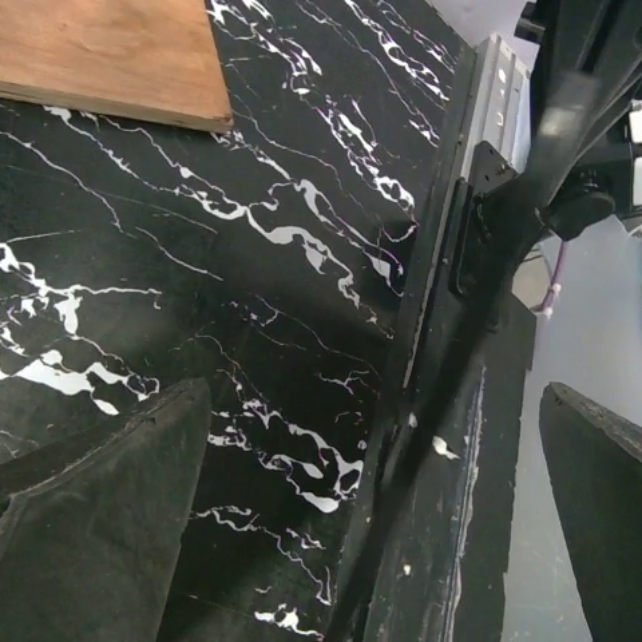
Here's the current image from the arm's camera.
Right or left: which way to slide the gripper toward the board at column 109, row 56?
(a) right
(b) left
(b) left
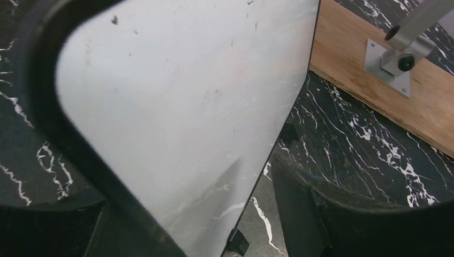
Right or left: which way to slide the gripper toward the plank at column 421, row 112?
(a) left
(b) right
(b) right
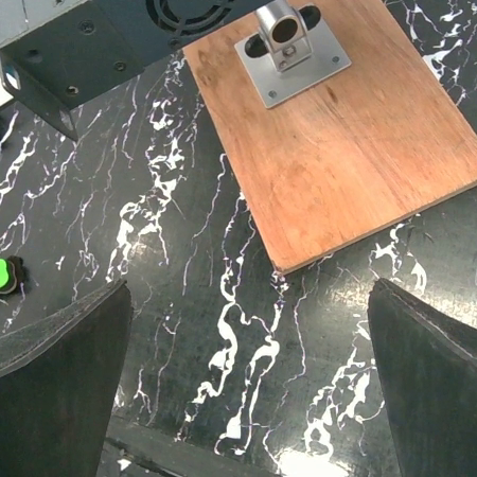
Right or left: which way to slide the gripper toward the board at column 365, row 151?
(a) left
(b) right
(b) right
